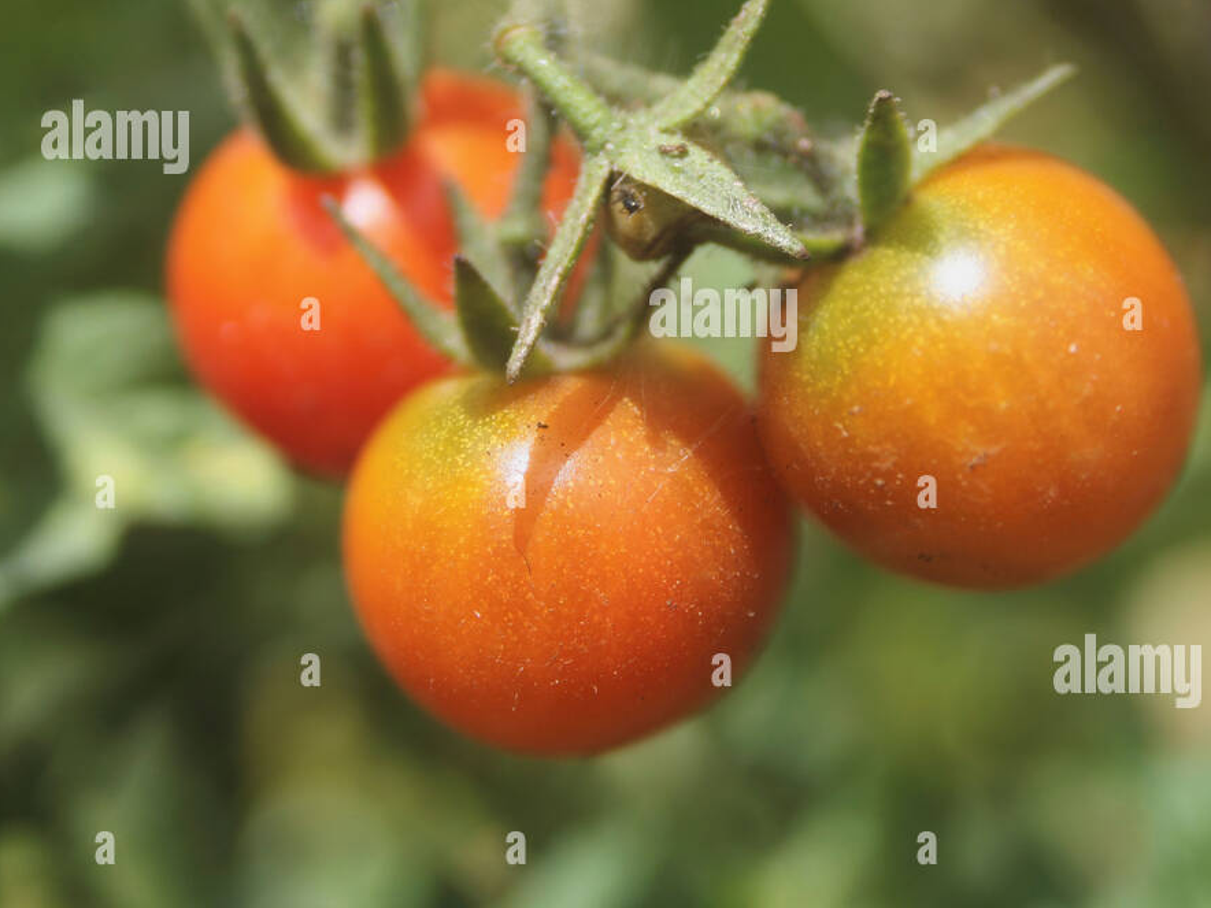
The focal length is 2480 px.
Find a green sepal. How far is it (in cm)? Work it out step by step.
Pixel: (560, 259)
Endpoints: (508, 381), (603, 160)
Apparent span = √((603 - 508)² + (381 - 160)²) = 241 px
Real span ≈ 1.4 cm
Depth = focal length · real span / apparent span = 2480 · 1.4 / 241 = 14.4 cm
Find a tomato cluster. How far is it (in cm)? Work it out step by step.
Pixel: (659, 451)
Endpoints: (247, 422), (1193, 415)
Apparent span = √((1193 - 247)² + (422 - 415)²) = 946 px
Real span ≈ 6.0 cm
Depth = focal length · real span / apparent span = 2480 · 6.0 / 946 = 15.7 cm
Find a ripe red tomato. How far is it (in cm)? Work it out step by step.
Pixel: (567, 549)
Endpoints: (354, 596), (784, 500)
Apparent span = √((784 - 354)² + (596 - 500)²) = 441 px
Real span ≈ 2.8 cm
Depth = focal length · real span / apparent span = 2480 · 2.8 / 441 = 15.7 cm
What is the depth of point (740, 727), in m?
0.257
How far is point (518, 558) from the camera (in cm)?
15.5
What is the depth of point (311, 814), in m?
0.275
